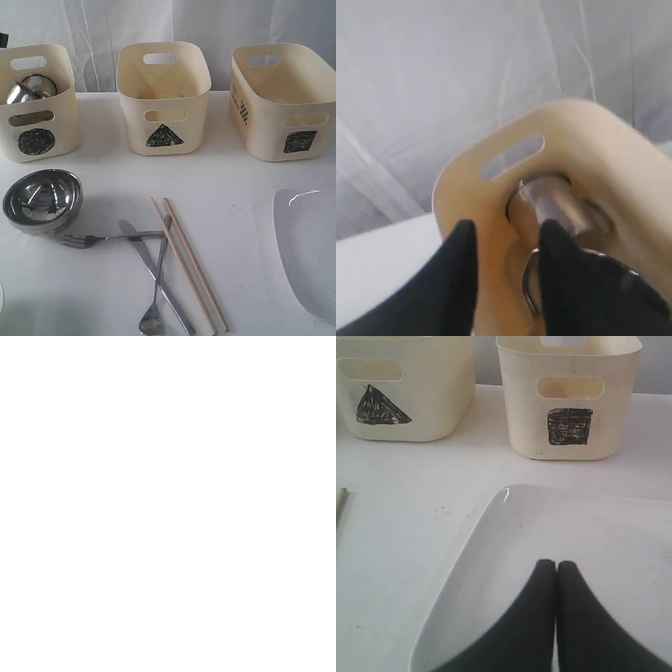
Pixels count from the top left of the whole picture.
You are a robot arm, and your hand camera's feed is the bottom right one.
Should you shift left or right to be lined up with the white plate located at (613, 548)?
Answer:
right
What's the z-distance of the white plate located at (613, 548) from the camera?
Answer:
13.9 inches
